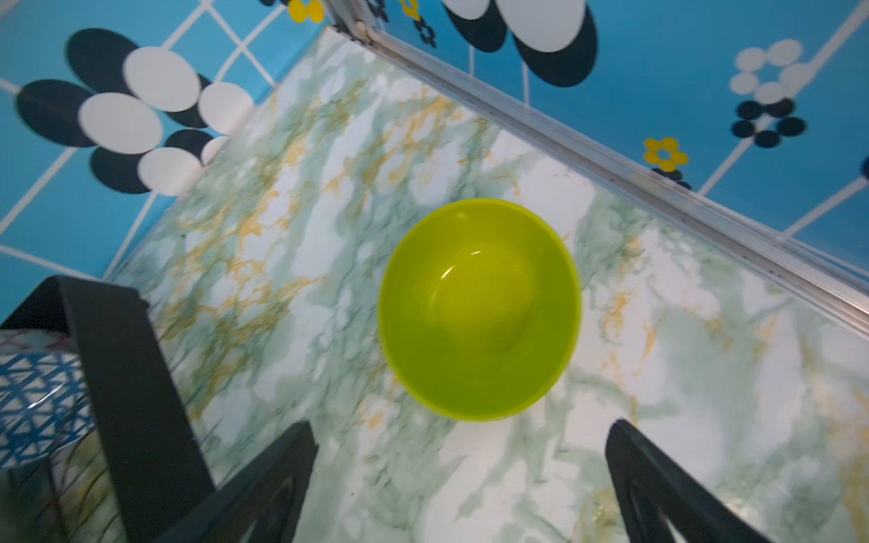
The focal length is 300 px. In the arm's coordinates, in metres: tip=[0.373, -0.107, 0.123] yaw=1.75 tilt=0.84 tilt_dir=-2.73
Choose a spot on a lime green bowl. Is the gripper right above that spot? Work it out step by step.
Lime green bowl: pixel (480, 310)
Going straight down, the gripper lands at: (483, 418)
Gap right in the image: about -0.006 m
Gap up in the image: about 0.060 m
Image right, in the arm's axes = (cos(yaw), sin(yaw)) = (cos(1.75), sin(1.75)) = (-0.178, 0.984)
Image up, in the arm's axes = (-sin(yaw), cos(yaw)) = (-0.984, -0.178)
Move = gap right * image right + gap up * image up = -0.006 * (-0.178, 0.984) + 0.060 * (-0.984, -0.178) = (-0.058, -0.017) m
Target = tip + move = (0.373, -0.107) + (-0.058, -0.017) = (0.315, -0.124) m
Length of the move = sqrt((-0.058)^2 + (-0.017)^2) = 0.060 m
Lined up (within 0.02 m)? 0.060 >= 0.02, so no
